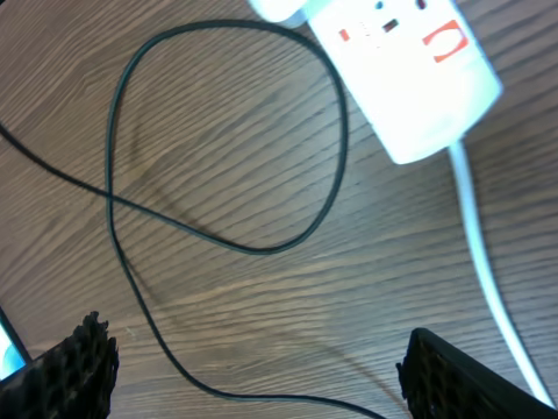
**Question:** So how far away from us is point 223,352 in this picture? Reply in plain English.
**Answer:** The depth of point 223,352 is 33.7 centimetres.

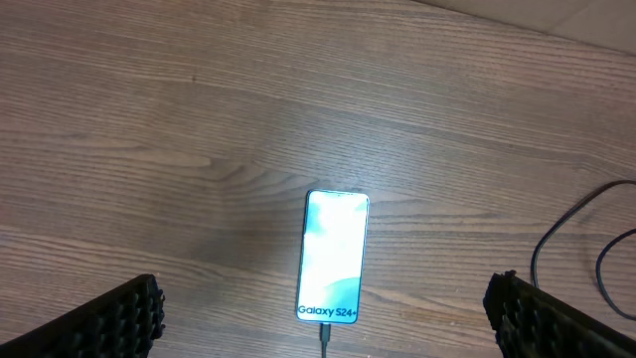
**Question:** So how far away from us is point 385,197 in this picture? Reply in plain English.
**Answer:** The depth of point 385,197 is 40.8 centimetres.

